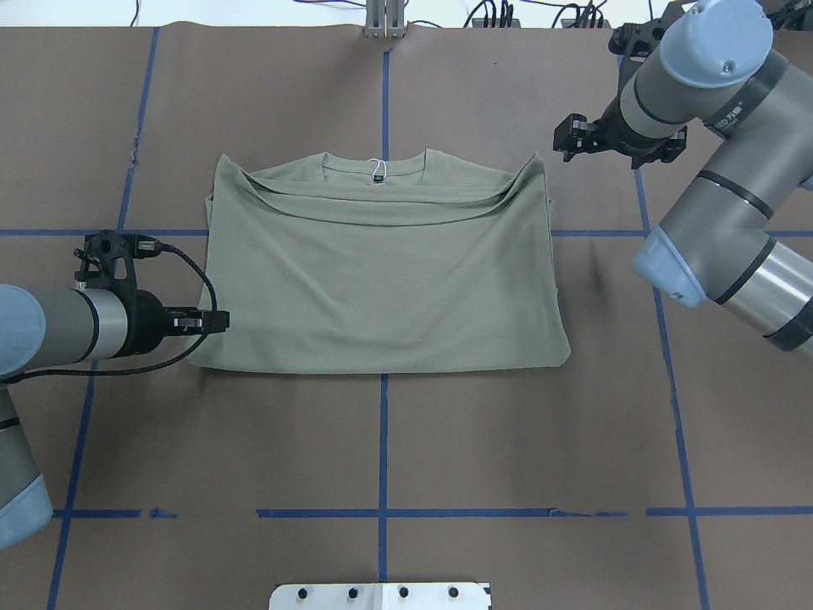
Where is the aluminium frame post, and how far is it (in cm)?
(384, 19), 99.1 cm
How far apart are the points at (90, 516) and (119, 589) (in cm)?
9.9
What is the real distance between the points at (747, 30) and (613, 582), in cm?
62.0
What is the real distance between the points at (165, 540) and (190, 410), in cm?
16.4
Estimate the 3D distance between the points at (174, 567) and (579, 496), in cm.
51.7
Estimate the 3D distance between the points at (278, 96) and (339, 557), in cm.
71.6
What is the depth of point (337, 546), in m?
0.741
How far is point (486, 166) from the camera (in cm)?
93.6
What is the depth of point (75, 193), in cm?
92.2
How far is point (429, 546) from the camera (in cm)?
74.4
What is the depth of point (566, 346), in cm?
81.2
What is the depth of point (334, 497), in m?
0.762
